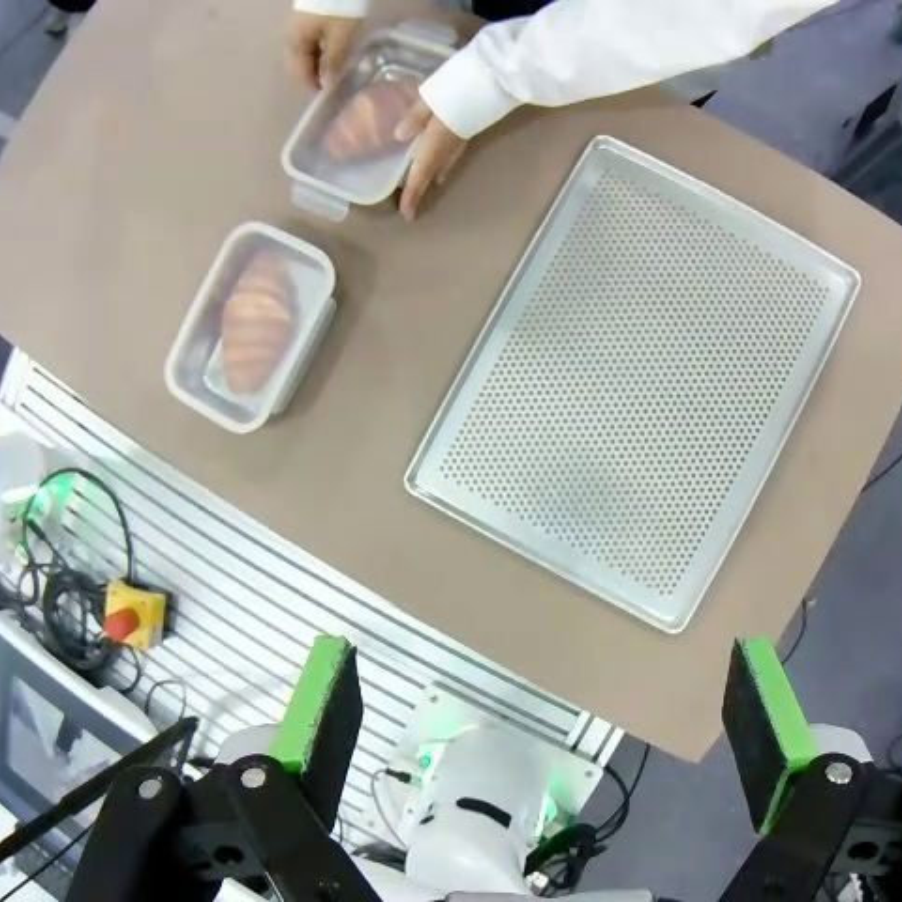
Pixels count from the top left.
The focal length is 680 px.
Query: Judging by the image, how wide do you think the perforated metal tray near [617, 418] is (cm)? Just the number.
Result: 30.7
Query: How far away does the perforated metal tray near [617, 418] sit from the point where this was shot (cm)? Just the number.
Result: 64.5
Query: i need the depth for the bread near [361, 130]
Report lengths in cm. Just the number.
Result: 64.1
